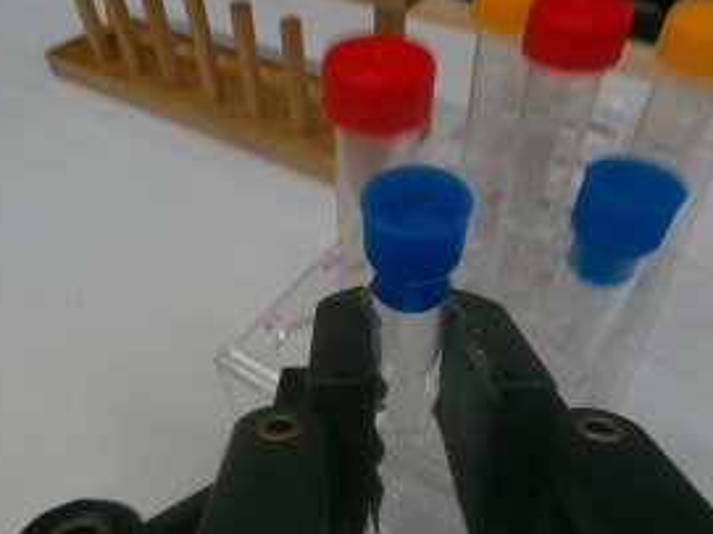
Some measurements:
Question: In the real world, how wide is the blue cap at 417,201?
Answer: ~1.2 cm.

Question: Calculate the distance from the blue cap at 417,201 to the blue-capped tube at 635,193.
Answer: ~4.3 cm.

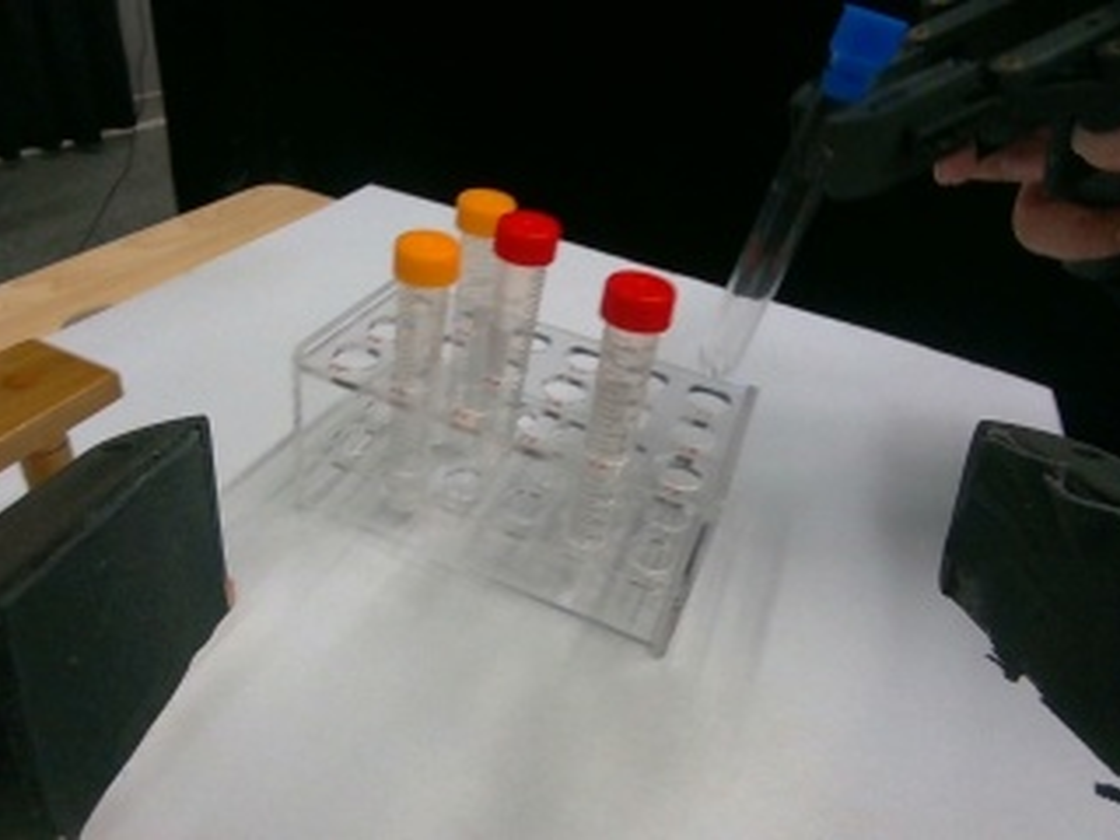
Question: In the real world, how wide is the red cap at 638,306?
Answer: ~2.0 cm.

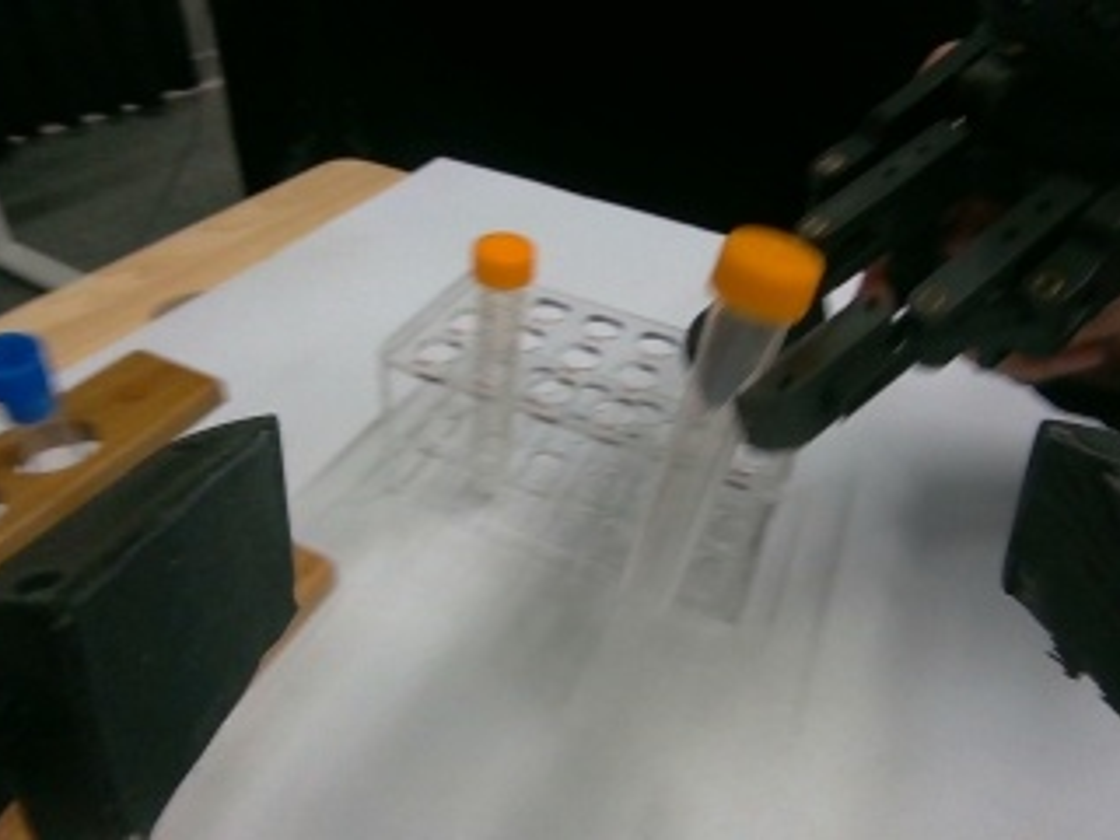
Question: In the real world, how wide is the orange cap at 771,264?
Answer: ~2.0 cm.

